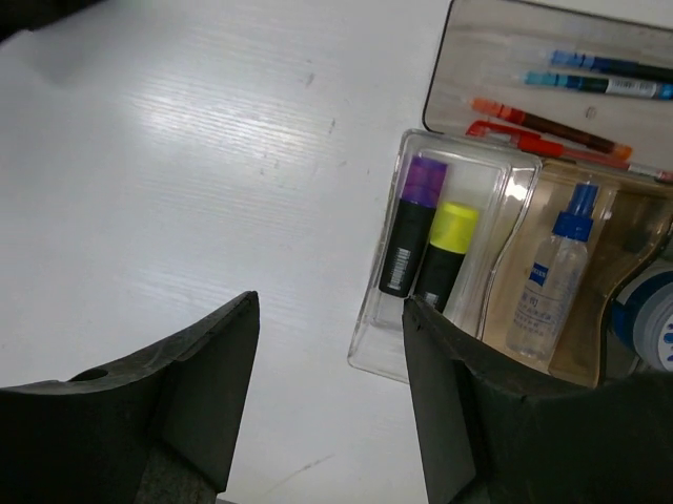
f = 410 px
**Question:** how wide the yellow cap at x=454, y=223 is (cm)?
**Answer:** about 2.9 centimetres

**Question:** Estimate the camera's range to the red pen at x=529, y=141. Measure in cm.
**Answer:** about 28.5 centimetres

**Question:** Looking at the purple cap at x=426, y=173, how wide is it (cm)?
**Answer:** about 2.5 centimetres

